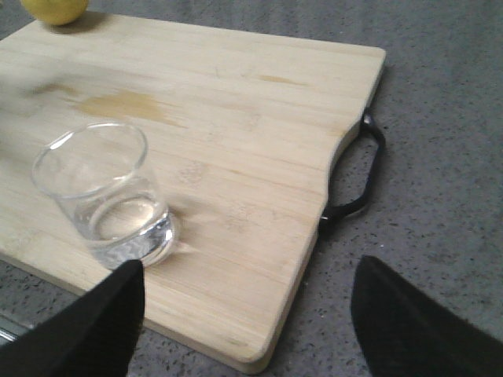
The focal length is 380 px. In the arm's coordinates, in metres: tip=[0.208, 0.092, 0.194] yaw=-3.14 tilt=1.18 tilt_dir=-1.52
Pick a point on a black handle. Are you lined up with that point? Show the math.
Black handle: pixel (332, 214)
Going straight down, the gripper lands at: (273, 365)
Error right in the image ≈ 0.038 m
Error up in the image ≈ 0.079 m
Image right, in the arm's axes = (cos(yaw), sin(yaw)) = (cos(-3.14), sin(-3.14)) = (-1.000, -0.002)
Image up, in the arm's axes = (-sin(yaw), cos(yaw)) = (0.002, -1.000)
Move = error right * image right + error up * image up = 0.038 * (-1.000, -0.002) + 0.079 * (0.002, -1.000) = (-0.038, -0.079) m
Target = tip + move = (0.208, 0.092) + (-0.038, -0.079) = (0.170, 0.013) m
Length of the move = sqrt((-0.038)^2 + (-0.079)^2) = 0.088 m
Lined up (within 0.02 m)? 0.088 >= 0.02, so no
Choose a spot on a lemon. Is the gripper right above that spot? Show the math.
Lemon: pixel (55, 12)
Going straight down, the gripper lands at: (273, 365)
Error right in the image ≈ -0.189 m
Error up in the image ≈ 0.325 m
Image right, in the arm's axes = (cos(yaw), sin(yaw)) = (cos(-3.14), sin(-3.14)) = (-1.000, -0.002)
Image up, in the arm's axes = (-sin(yaw), cos(yaw)) = (0.002, -1.000)
Move = error right * image right + error up * image up = -0.189 * (-1.000, -0.002) + 0.325 * (0.002, -1.000) = (0.190, -0.325) m
Target = tip + move = (0.208, 0.092) + (0.190, -0.325) = (0.398, -0.233) m
Length of the move = sqrt(0.190^2 + (-0.325)^2) = 0.376 m
Lined up (within 0.02 m)? 0.376 >= 0.02, so no
